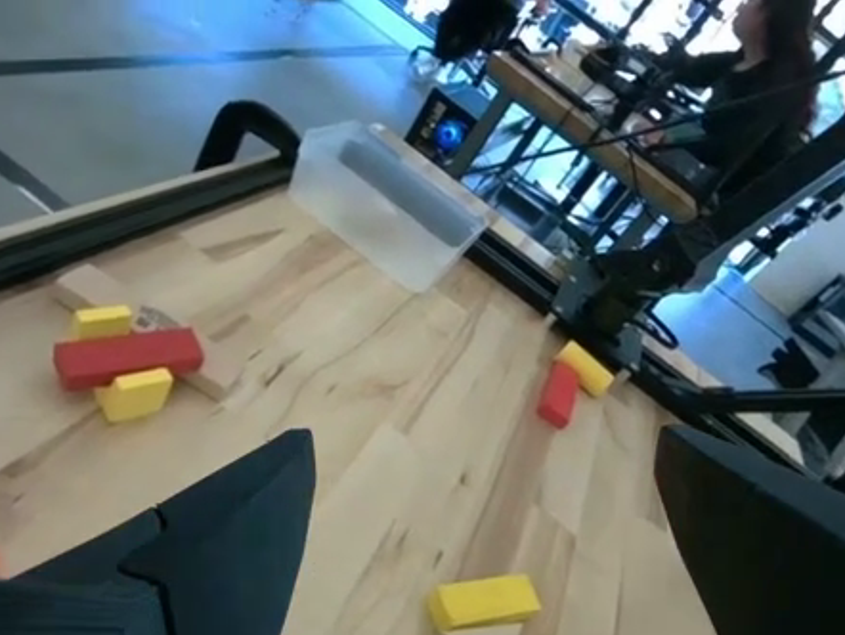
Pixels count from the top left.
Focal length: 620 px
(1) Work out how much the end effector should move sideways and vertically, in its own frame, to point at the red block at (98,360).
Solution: To line the gripper up with the red block at (98,360) in its own frame, it should move 19.1 cm to the left and 6.5 cm down.
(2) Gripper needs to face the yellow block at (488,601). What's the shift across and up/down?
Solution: 2.5 cm to the right and 21.7 cm down, roughly.
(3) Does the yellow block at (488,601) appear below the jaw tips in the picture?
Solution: Yes.
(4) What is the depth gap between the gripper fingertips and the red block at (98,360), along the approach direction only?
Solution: Roughly 21.7 cm.
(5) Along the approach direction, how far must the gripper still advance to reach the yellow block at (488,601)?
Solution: Looks like 20.4 cm.
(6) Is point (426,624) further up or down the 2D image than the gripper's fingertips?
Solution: Point (426,624) is further down in the 2D image.
